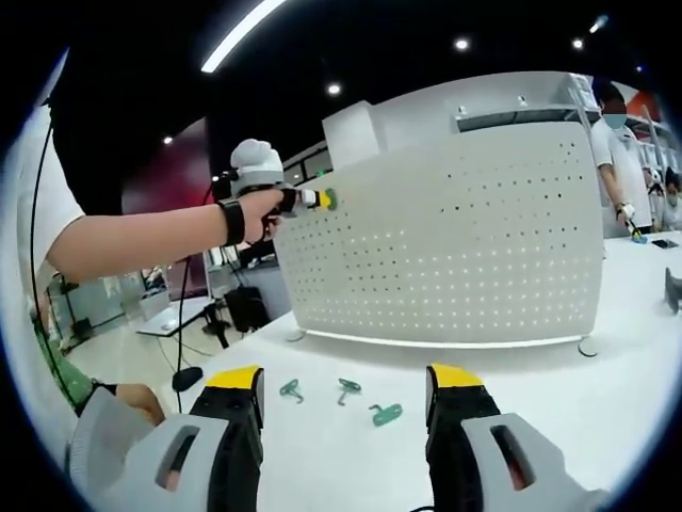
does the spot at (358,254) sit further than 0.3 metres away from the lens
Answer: yes
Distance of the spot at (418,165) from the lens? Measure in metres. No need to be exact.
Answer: 0.33 metres, roughly.
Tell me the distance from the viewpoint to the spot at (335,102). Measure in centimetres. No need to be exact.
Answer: Approximately 276 centimetres.
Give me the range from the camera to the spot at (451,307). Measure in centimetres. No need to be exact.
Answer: Close to 36 centimetres.
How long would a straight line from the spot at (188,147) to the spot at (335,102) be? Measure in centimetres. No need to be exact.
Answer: Estimated: 302 centimetres.
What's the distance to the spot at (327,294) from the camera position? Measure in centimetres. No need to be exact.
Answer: The depth is 52 centimetres.
